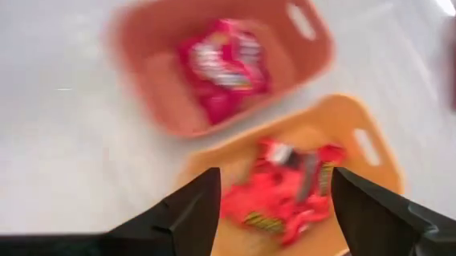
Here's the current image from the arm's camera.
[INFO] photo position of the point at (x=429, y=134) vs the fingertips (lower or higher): higher
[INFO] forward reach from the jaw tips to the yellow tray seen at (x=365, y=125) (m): 0.107
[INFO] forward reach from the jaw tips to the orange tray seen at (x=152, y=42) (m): 0.138
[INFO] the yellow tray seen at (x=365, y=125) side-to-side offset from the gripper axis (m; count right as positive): 0.079
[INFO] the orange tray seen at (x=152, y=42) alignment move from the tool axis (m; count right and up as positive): -0.098, 0.054
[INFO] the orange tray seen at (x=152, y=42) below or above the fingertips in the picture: above
